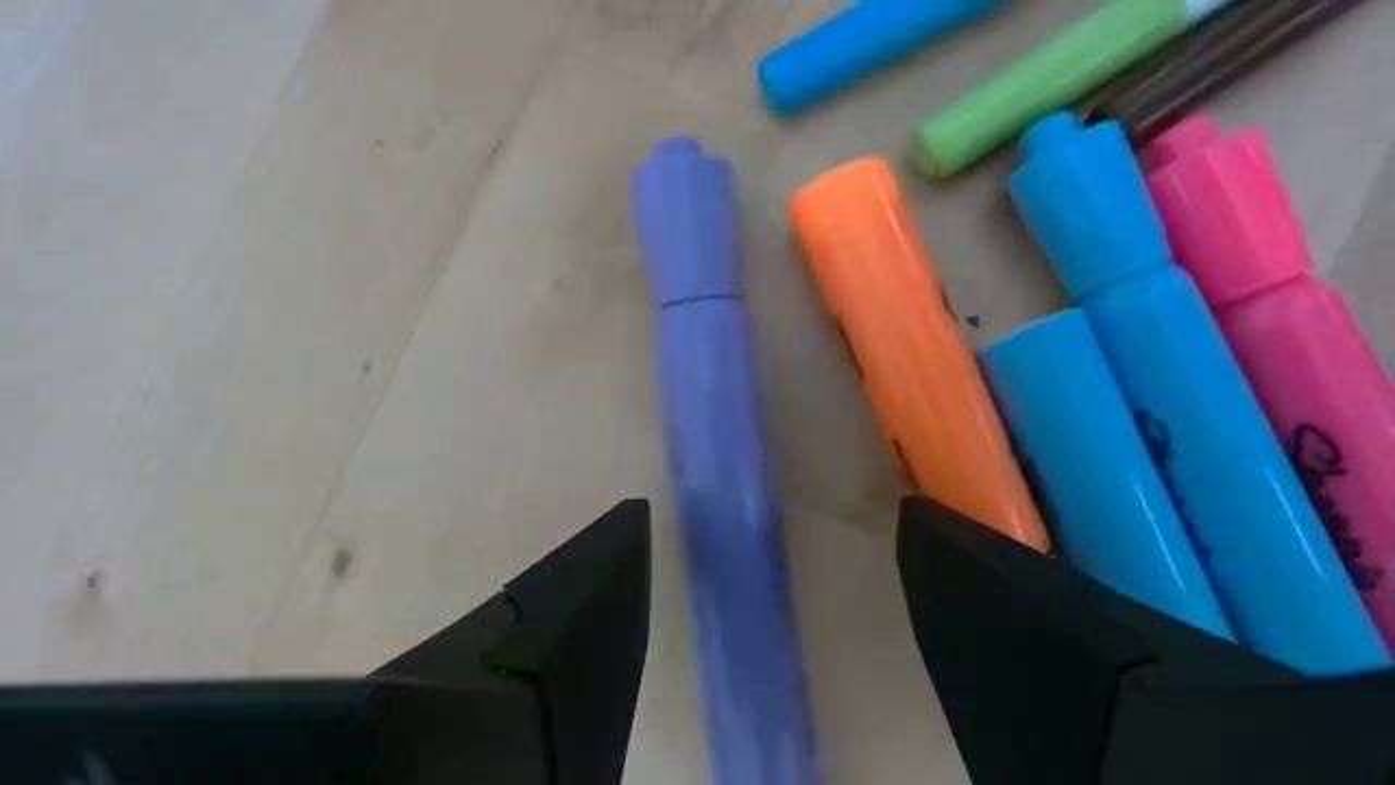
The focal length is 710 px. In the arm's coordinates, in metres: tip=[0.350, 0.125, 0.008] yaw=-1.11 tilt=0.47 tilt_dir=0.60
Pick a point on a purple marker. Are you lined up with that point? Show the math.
Purple marker: pixel (720, 502)
Where the gripper would land: (768, 521)
Offset right in the image ≈ -0.008 m
Offset up in the image ≈ 0.003 m
Image right, in the arm's axes = (cos(yaw), sin(yaw)) = (cos(-1.11), sin(-1.11)) = (0.445, -0.896)
Image up, in the arm's axes = (-sin(yaw), cos(yaw)) = (0.896, 0.445)
Move = offset right · image right + offset up · image up = -0.008 · (0.445, -0.896) + 0.003 · (0.896, 0.445) = (-0.001, 0.009) m
Goal = tip + move = (0.350, 0.125) + (-0.001, 0.009) = (0.349, 0.134) m
Length of the move = √((-0.001)² + 0.009²) = 0.009 m
Lined up (within 0.02 m)? 0.009 < 0.02, so yes
